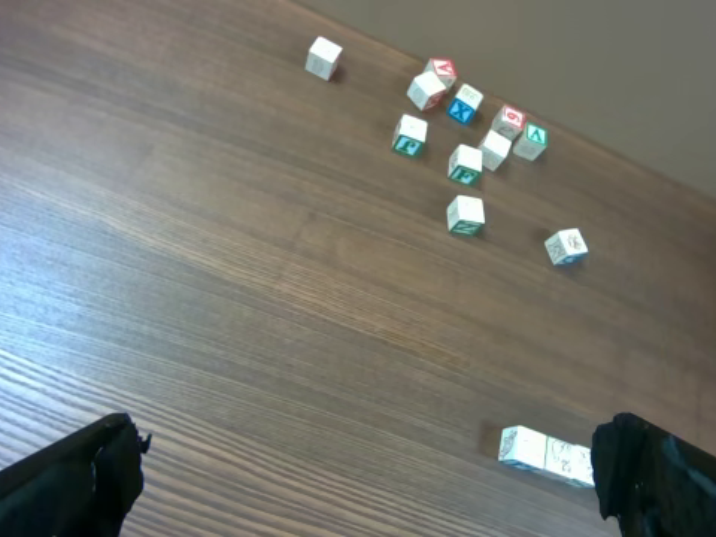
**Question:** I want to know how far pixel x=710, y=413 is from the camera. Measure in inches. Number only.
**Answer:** 20.9

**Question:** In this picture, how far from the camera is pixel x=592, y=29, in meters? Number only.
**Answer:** 0.545

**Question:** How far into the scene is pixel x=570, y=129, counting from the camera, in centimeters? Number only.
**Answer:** 66.9

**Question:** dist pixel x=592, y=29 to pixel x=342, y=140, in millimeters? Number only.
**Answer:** 317

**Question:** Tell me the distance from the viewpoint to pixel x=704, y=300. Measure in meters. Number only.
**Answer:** 0.604

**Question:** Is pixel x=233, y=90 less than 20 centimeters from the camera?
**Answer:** no

